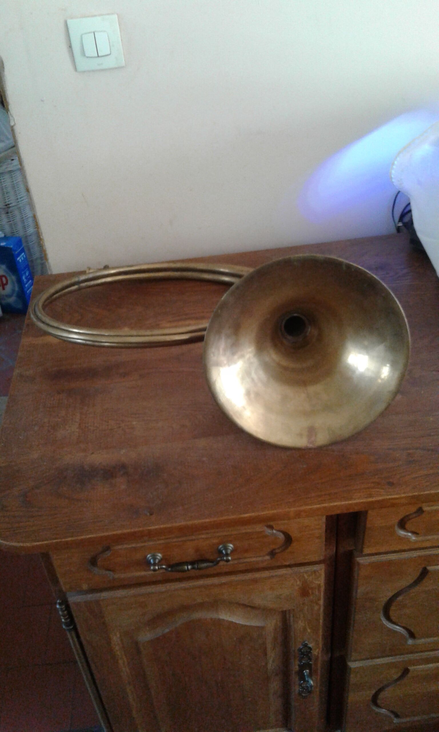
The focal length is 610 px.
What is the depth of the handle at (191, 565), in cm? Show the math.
Endpoints: (146, 561), (233, 550)
Physical span ≈ 11.3 cm
Span in the image = √((233 - 146)² + (561 - 550)²) = 88 px
Depth = focal length × physical span / span in the image = 610 × 11.3 / 88 = 78.3 cm
